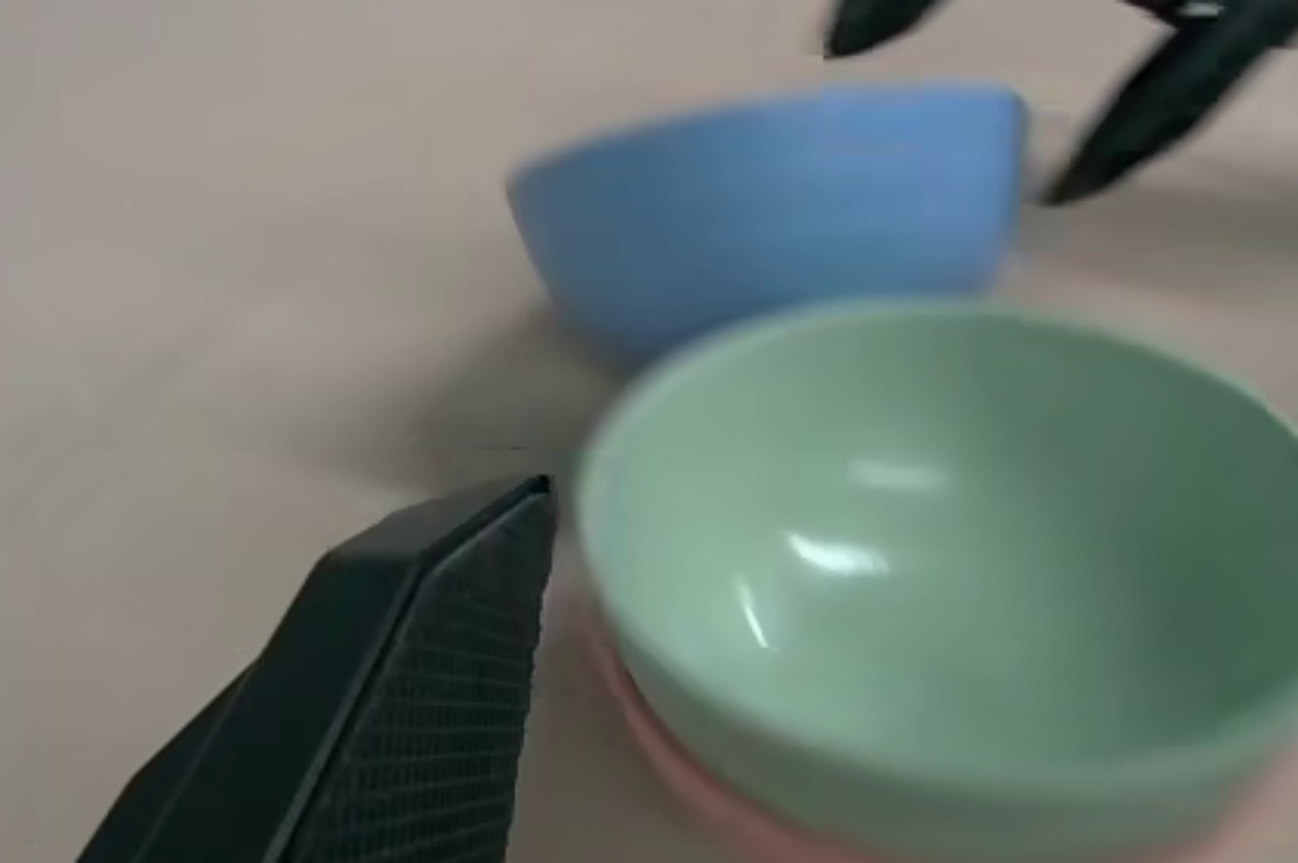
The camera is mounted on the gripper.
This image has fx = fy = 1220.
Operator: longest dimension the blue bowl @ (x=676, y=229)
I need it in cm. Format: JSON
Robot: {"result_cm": 11.9}
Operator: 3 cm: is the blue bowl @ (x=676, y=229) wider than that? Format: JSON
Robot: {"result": true}
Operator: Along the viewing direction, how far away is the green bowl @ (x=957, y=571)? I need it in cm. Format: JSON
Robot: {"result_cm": 26.7}
